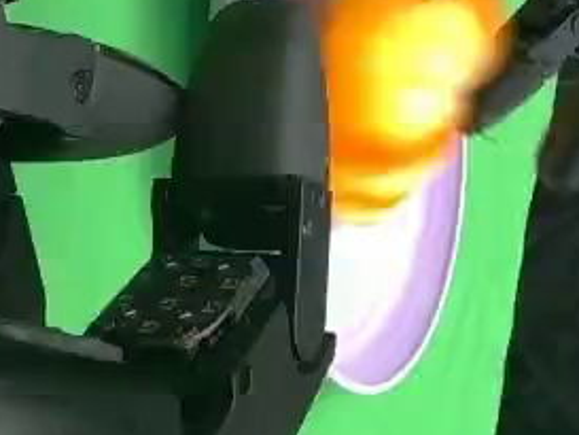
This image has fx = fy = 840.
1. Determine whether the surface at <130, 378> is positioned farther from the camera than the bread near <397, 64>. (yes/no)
no
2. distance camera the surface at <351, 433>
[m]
The surface at <351, 433> sits about 0.325m away.
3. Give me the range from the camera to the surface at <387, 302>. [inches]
Maybe 12.9in.
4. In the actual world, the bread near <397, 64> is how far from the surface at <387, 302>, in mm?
I get 114mm.
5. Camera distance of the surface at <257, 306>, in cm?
Depth: 10.4cm.
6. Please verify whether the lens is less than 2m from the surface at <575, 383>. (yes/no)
yes
